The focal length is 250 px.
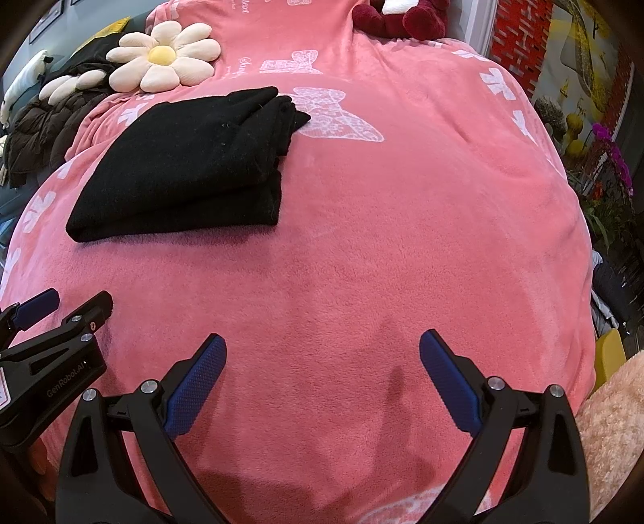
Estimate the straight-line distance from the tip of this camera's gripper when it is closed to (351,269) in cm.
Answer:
4.6

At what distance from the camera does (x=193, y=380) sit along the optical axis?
73 mm

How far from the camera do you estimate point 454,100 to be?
44.8cm

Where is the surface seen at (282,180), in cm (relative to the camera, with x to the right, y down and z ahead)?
(-3.4, -6.8, 19.6)

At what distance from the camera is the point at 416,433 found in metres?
0.101

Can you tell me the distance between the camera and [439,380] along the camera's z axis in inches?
3.32

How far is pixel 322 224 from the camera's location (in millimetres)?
175

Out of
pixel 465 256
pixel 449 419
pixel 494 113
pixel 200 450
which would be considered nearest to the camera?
pixel 200 450

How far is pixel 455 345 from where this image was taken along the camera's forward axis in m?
0.134

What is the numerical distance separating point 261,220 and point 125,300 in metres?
0.112

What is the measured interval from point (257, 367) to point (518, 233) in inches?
11.41

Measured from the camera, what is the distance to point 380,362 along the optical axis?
0.410ft

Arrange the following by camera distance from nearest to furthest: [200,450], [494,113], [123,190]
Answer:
1. [200,450]
2. [123,190]
3. [494,113]

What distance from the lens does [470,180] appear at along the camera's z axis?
10.38 inches

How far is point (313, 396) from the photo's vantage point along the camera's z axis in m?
0.112

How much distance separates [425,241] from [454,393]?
0.429 ft

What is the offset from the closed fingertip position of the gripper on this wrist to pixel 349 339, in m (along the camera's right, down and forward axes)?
(0.013, 0.005, 0.002)

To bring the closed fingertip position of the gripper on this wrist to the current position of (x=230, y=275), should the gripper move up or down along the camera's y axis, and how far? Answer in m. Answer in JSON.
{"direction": "up", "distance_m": 0.029}

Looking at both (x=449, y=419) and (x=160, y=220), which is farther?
(x=160, y=220)

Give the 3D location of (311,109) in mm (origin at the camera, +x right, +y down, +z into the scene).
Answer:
(-17, -222, 309)

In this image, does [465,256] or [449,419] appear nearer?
[449,419]

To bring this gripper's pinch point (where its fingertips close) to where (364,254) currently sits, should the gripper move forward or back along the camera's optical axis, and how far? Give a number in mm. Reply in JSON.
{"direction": "forward", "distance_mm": 36}

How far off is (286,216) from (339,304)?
75 mm

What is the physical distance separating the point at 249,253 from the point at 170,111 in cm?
21.0

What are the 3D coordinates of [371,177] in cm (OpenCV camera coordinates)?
(4.4, -7.8, 21.5)

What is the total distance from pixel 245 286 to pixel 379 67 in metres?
0.869

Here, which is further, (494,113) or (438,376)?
(494,113)
